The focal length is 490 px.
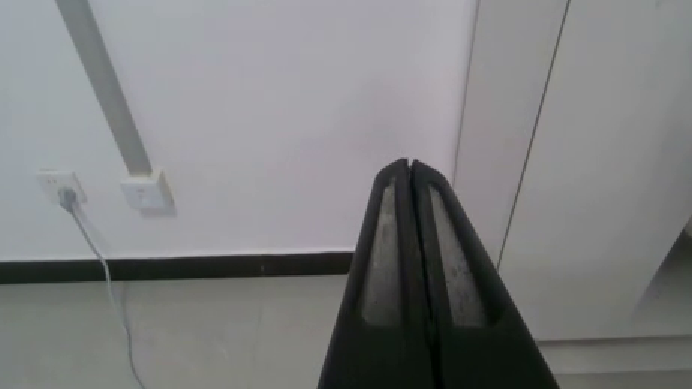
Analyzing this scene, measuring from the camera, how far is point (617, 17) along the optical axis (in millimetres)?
386

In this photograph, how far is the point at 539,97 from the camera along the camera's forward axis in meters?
0.43

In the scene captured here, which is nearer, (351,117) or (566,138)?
(566,138)

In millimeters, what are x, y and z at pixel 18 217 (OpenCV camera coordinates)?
(-552, 39, 851)

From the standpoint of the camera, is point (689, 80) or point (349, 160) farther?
point (349, 160)

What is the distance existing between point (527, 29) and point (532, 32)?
0.047ft

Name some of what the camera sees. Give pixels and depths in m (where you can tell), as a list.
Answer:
- small box (149, 192): 0.791 m
- socket (59, 184): 0.803 m
- grey strip (90, 57): 0.657 m
- white cabinet (536, 100): 0.442 m
- thin cable (108, 273)
- grey floor (223, 370): 0.838 m

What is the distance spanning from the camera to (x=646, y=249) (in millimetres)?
592

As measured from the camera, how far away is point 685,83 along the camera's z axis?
1.420ft

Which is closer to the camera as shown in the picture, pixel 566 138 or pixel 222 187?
pixel 566 138

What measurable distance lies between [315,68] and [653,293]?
0.65m

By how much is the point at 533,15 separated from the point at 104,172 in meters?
0.67

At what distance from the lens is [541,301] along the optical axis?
2.173ft

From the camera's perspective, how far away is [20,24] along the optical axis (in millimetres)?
638

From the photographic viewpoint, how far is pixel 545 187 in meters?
0.51

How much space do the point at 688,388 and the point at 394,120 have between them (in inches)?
27.06

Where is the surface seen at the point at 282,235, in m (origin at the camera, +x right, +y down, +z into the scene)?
(-0.114, 0.074, 0.892)

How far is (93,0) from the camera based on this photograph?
62.2 cm
